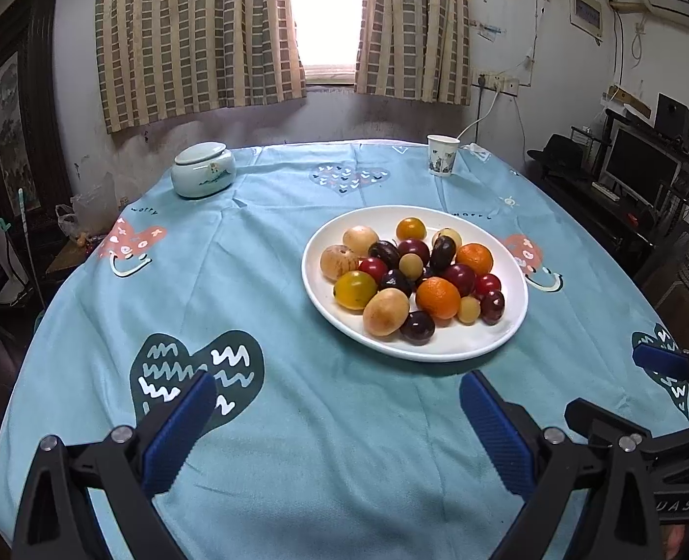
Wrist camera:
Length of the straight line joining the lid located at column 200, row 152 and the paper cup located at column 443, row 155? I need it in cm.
49.4
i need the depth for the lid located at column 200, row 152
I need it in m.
0.499
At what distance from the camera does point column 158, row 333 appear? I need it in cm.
27.8
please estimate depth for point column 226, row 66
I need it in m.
0.805
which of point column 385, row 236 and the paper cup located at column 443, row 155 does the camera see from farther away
paper cup located at column 443, row 155
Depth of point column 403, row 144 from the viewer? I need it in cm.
73.9
